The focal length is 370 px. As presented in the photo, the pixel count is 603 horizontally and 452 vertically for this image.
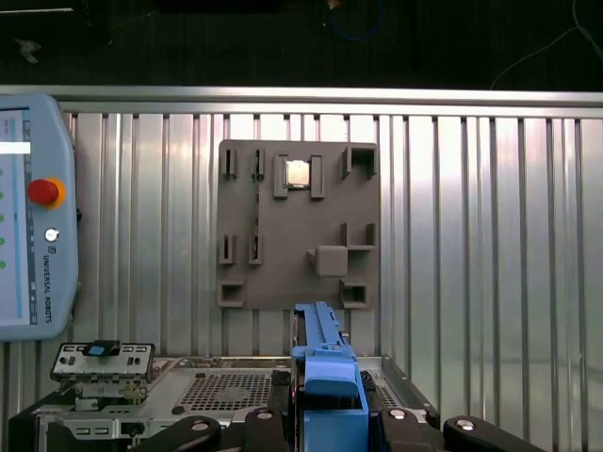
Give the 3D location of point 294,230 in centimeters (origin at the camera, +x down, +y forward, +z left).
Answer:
(0.0, 47.6, 0.9)

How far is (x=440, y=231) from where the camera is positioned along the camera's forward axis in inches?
19.45

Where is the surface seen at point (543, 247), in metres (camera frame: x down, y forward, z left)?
(0.023, 0.498, -0.326)

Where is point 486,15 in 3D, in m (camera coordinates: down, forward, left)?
(-0.787, 1.350, -0.678)

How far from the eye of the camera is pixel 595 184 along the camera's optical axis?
504 mm

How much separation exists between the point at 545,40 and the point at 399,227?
1349 millimetres

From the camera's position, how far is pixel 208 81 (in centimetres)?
130.9

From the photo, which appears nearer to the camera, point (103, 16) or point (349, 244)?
point (349, 244)

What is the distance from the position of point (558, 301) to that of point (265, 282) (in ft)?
1.292

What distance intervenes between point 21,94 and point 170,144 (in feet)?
0.584

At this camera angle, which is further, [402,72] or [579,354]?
[402,72]

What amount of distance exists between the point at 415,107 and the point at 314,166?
0.163 metres

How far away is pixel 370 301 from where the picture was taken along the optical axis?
48.0 centimetres

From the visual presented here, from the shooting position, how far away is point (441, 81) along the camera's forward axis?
52.44 inches

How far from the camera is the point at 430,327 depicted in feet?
1.605

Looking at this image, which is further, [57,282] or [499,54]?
[499,54]

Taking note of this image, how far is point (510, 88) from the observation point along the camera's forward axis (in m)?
1.343

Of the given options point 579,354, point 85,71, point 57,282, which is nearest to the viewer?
point 57,282

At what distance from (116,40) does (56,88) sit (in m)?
1.009

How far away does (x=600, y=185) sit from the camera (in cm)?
50.4

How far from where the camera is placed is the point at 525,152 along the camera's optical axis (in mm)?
501

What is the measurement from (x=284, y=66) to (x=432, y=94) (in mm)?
942

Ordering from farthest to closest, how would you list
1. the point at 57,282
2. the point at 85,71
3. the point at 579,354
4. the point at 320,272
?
the point at 85,71 → the point at 579,354 → the point at 57,282 → the point at 320,272
